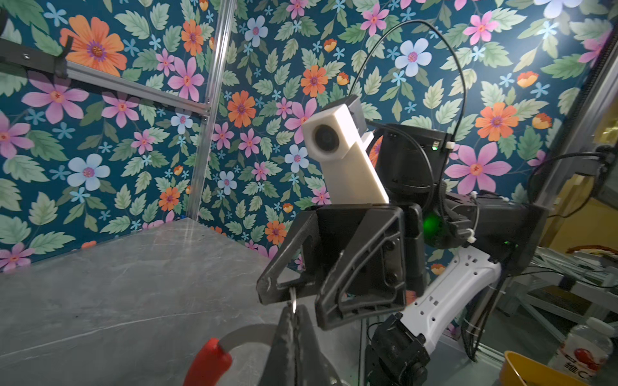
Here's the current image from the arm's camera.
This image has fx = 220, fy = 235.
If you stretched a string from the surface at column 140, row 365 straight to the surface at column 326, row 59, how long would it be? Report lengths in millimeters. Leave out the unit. 797
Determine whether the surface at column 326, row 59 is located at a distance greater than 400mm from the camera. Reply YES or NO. YES.
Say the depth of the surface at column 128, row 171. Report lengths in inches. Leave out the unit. 24.6
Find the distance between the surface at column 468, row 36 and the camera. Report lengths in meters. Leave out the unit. 0.542
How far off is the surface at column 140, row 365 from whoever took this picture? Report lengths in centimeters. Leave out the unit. 35.1
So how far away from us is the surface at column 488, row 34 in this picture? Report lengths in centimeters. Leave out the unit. 52.9
